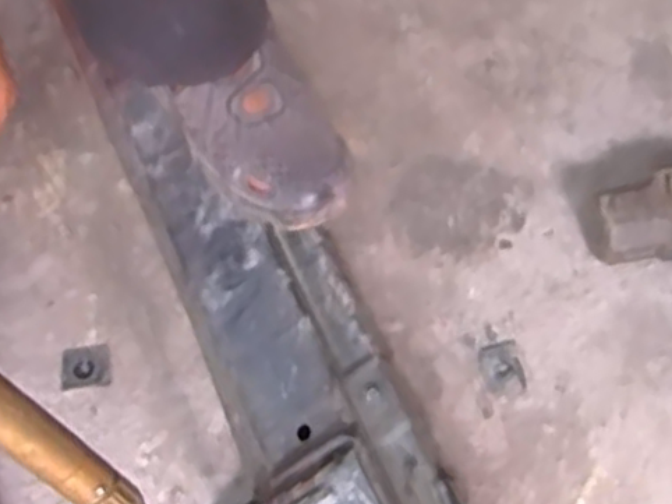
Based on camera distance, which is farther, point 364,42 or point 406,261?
point 364,42

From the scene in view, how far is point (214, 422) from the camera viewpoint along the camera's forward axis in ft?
2.212

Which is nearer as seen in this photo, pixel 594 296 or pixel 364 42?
pixel 594 296

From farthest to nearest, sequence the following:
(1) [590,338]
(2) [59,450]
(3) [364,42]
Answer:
(3) [364,42]
(1) [590,338]
(2) [59,450]

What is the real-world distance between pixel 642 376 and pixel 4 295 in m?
0.502

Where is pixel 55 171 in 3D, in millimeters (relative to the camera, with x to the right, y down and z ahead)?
(-240, -70, 766)

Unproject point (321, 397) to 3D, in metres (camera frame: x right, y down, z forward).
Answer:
(-0.009, 0.097, 0.598)

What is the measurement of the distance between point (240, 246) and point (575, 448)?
28.8 cm

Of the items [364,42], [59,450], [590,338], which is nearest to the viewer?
[59,450]

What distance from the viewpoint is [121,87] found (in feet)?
2.422

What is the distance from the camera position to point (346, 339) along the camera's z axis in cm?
61.5

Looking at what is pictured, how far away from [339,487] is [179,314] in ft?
0.754

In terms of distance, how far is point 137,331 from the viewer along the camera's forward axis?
0.708 meters

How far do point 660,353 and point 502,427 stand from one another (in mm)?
138

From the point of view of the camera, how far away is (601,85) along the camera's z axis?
797 mm

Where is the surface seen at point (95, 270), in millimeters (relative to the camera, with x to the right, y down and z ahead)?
(-195, 14, 728)

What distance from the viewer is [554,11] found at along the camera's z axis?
0.829 metres

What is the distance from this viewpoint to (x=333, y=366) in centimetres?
60.6

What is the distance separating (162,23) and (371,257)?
0.270 meters

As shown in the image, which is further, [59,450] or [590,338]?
[590,338]

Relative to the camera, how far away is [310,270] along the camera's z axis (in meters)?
0.644

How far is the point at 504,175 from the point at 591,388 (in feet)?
0.641

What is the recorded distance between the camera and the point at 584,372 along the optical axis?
0.674 metres
